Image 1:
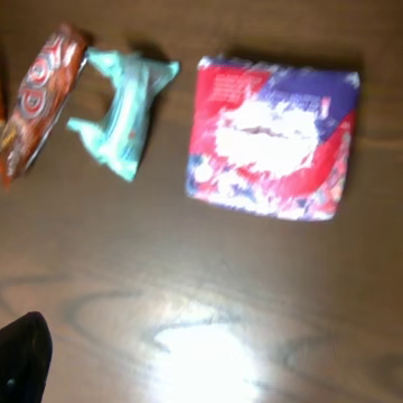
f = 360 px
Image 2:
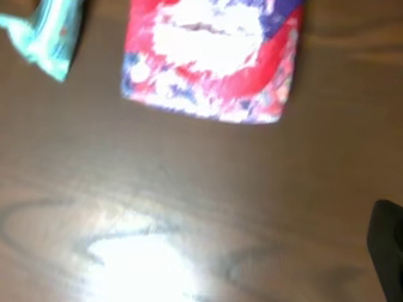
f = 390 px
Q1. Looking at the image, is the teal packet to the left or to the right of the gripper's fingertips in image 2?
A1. left

